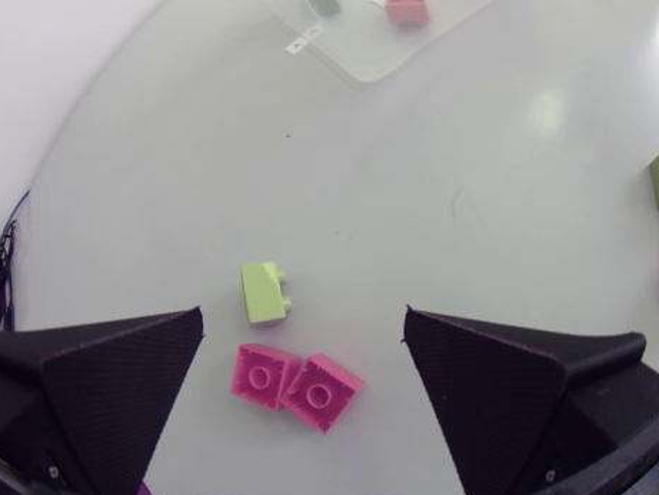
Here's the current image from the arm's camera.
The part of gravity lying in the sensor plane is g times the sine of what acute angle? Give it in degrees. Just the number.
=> 23
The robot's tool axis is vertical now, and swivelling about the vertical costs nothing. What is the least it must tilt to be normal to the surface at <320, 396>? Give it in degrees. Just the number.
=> 2
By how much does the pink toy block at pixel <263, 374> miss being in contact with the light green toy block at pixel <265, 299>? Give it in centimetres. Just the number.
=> 1.5
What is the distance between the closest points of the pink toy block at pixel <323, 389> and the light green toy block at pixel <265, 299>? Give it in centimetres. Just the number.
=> 2.4
